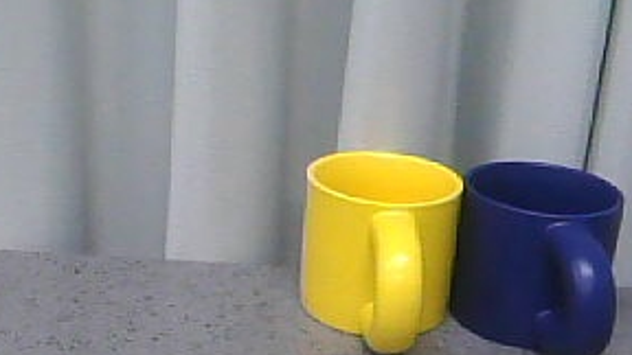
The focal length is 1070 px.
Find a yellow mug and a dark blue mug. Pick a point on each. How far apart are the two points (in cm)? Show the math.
Yellow mug: pixel (380, 207), depth: about 57.2 cm
Dark blue mug: pixel (536, 233), depth: about 57.2 cm
Difference in the image plane: about 8.4 cm
Depth difference = 57.2 - 57.2 = 0.0 cm
Total distance = sqrt(difference in the image plane^2 + depth difference^2) = sqrt(8.4^2 + 0.0^2) = 8.4 cm
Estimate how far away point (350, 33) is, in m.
0.637
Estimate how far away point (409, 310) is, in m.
0.549
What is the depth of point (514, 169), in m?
0.648
